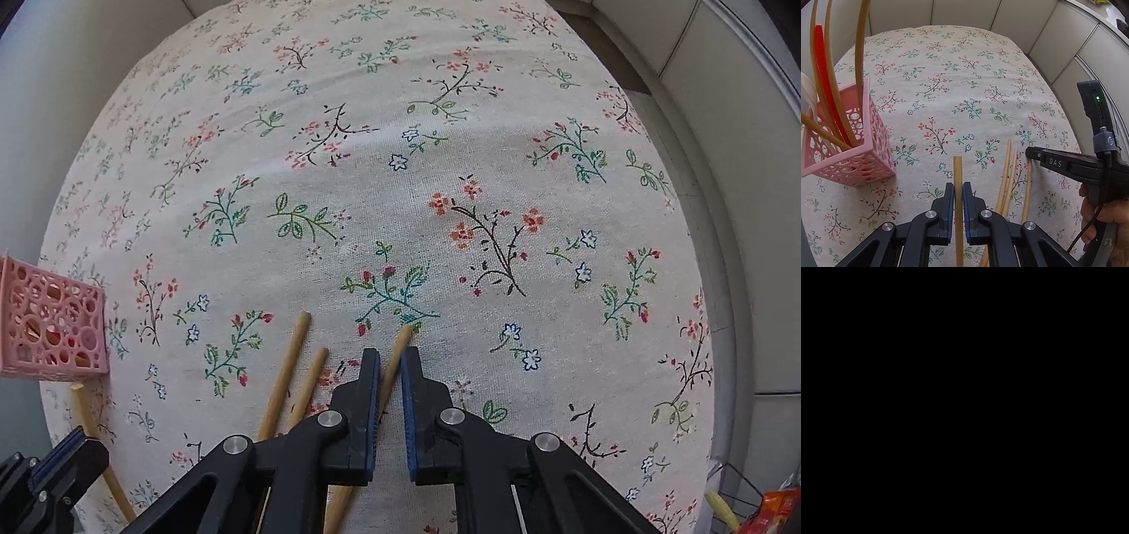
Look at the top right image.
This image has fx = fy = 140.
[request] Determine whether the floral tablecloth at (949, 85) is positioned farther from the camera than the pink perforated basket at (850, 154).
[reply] yes
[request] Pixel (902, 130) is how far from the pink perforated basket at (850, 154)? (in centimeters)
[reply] approx. 12.5 centimeters
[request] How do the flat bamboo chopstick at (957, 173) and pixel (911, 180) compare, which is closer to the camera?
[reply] the flat bamboo chopstick at (957, 173)
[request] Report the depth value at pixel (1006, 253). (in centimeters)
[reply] approx. 4.3 centimeters
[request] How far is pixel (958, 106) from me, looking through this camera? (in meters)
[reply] approx. 0.235 meters
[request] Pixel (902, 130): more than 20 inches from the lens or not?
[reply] no
